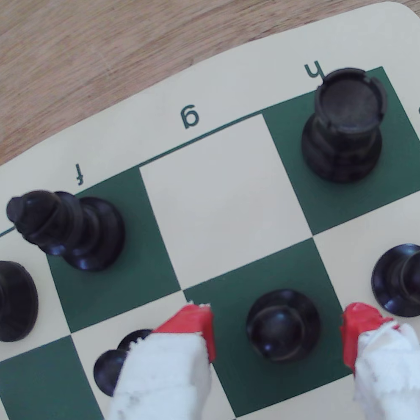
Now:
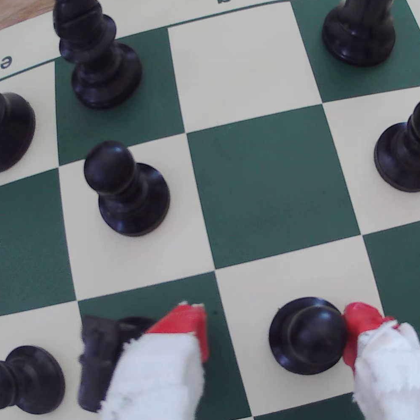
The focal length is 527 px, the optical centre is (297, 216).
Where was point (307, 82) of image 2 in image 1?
[293, 213]
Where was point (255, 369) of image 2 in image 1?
out of view
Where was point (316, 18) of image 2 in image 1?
[294, 130]
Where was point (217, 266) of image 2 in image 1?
[237, 412]
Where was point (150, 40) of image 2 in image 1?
[123, 186]
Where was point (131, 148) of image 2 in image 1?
[133, 310]
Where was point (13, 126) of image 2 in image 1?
[16, 297]
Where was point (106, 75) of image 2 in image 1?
[90, 246]
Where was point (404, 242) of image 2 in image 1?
hidden
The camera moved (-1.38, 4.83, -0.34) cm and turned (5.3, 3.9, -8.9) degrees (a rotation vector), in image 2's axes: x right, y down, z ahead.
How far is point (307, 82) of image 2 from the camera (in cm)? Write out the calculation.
Match in image 1: (293, 213)
Lens distortion: too large to triangulate
Estimated depth ≈ 14.1 cm
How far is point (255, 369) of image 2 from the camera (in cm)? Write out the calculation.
Match in image 1: out of view, so can't triangulate
Estimated depth ≈ 12.1 cm
